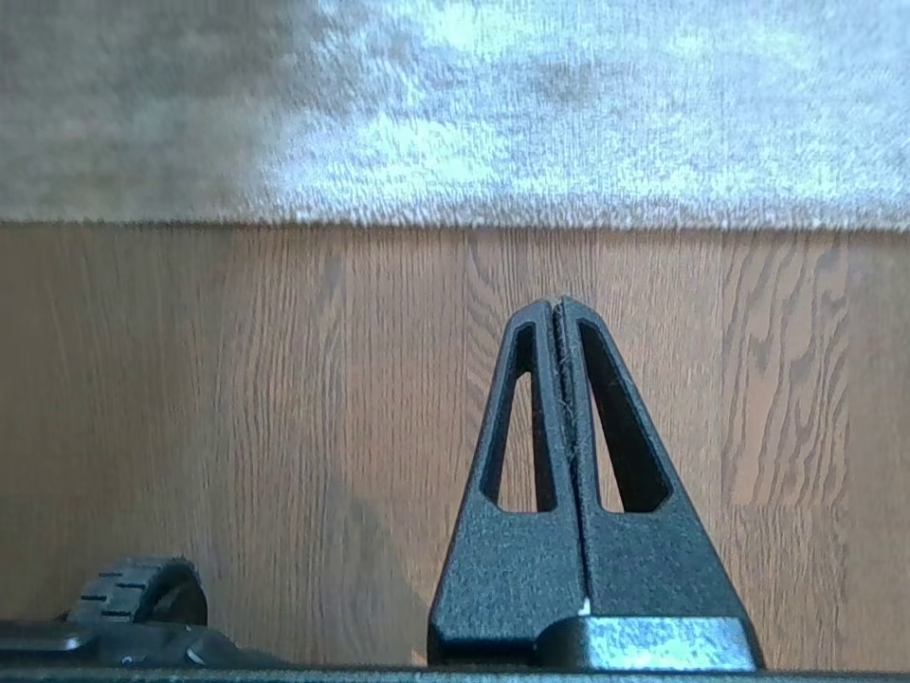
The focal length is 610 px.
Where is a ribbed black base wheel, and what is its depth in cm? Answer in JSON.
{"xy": [146, 589], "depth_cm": 50.3}
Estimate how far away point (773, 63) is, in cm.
59.5
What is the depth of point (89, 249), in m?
0.611
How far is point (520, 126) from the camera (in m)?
0.596
